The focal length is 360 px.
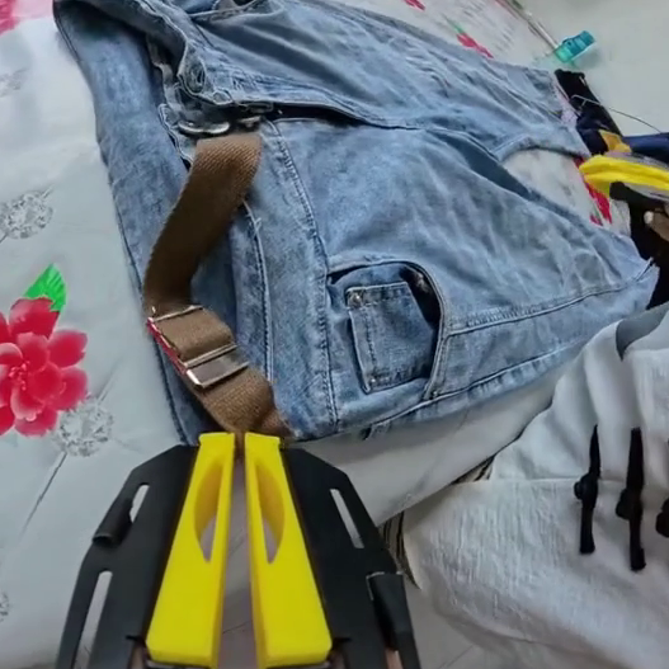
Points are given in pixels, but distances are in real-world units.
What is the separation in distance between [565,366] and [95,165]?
51.4 cm

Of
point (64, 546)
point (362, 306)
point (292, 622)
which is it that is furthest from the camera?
point (362, 306)

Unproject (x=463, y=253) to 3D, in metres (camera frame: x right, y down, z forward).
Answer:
(0.112, -0.073, 0.307)

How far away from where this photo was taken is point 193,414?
0.18 meters

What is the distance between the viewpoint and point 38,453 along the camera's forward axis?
0.14 meters

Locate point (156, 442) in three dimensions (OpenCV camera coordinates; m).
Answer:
(-0.097, 0.056, 0.173)

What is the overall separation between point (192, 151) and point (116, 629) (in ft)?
0.79

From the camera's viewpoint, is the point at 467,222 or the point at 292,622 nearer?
the point at 292,622

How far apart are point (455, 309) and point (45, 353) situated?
10.58 inches

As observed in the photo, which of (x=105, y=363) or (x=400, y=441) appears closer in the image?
(x=105, y=363)

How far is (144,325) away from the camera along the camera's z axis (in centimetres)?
18.9

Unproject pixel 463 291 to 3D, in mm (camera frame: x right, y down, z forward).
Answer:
(105, -38, 290)

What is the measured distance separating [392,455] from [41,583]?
24.6cm

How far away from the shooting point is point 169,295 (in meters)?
0.19

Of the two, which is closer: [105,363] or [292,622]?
[292,622]

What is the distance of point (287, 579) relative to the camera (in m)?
0.06

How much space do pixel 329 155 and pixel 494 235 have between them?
181mm

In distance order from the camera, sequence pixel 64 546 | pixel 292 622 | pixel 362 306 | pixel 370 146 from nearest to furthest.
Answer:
pixel 292 622, pixel 64 546, pixel 362 306, pixel 370 146

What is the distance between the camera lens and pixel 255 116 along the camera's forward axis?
24.0 centimetres

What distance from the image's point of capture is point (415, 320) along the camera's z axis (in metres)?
0.24

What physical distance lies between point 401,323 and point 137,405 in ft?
0.55

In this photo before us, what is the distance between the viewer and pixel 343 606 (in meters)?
0.06

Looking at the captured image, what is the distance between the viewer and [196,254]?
0.19 m
